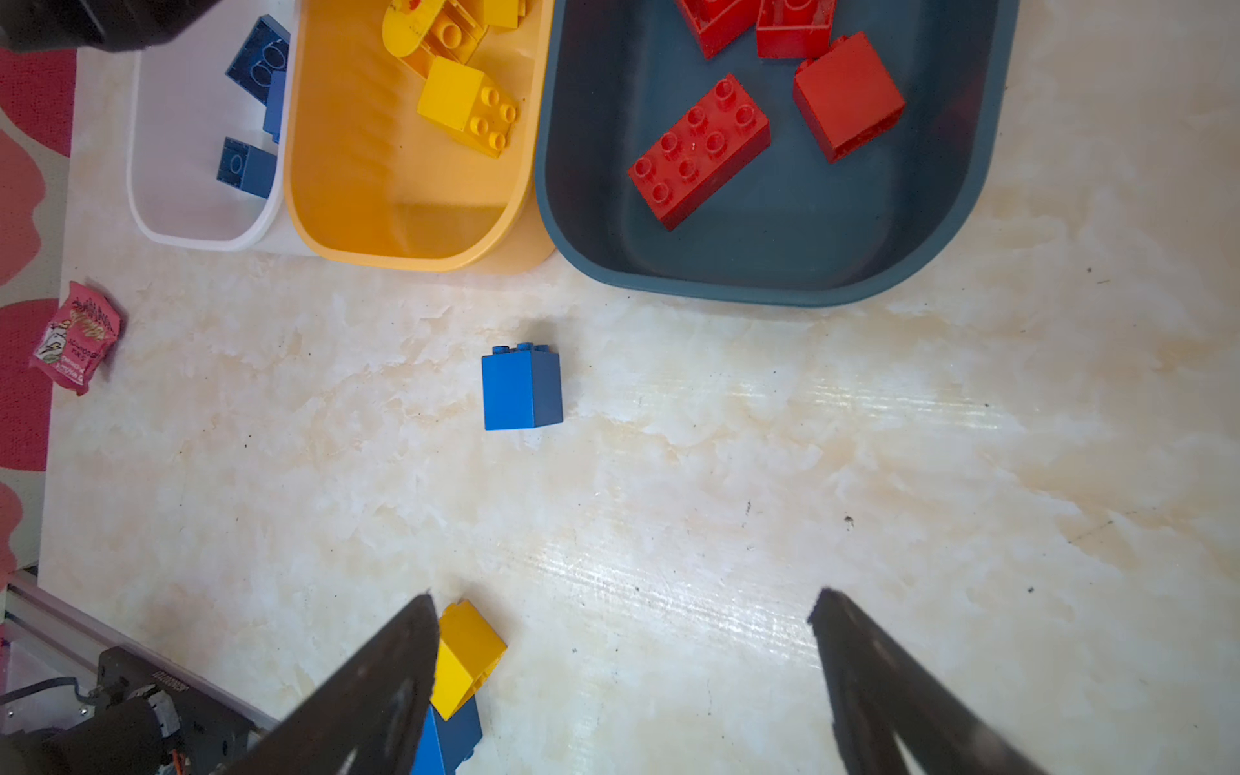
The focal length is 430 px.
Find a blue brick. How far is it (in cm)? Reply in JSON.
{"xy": [523, 402], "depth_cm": 22.8}
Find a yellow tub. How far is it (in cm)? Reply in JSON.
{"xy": [398, 200], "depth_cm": 29.5}
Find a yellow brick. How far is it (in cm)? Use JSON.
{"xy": [462, 101], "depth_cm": 24.0}
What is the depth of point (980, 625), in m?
0.185
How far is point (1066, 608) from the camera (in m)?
0.176
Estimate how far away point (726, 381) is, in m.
0.224
